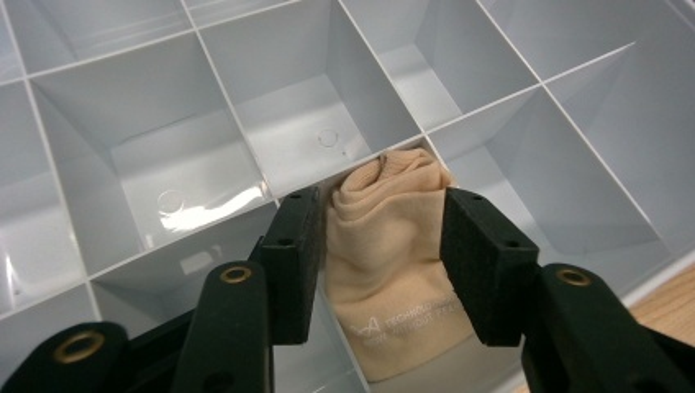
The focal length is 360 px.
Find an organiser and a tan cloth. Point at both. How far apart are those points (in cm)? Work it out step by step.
Organiser: at (189, 107), depth: about 17.8 cm
Tan cloth: at (394, 300), depth: about 14.0 cm
Difference in the image plane: about 13.0 cm
Depth difference = 17.8 - 14.0 = 3.8 cm
Total distance = sqrt(difference in the image plane^2 + depth difference^2) = sqrt(13.0^2 + 3.8^2) = 13.5 cm
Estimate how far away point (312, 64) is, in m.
0.193
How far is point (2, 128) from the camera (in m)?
0.140
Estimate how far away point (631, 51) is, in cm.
16.8
